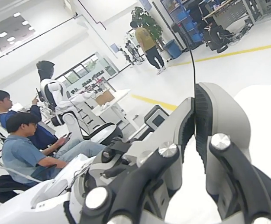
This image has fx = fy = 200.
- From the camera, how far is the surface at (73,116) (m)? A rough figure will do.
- I'd estimate 3.04 m.
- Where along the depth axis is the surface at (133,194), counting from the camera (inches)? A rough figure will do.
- The camera is 3 in from the surface at (133,194).
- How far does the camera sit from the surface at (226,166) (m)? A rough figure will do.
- 0.07 m, roughly.
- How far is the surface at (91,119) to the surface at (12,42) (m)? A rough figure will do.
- Around 4.50 m.
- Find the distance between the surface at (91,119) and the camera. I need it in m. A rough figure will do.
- Depth: 3.65 m.
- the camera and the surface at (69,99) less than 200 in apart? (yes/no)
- yes
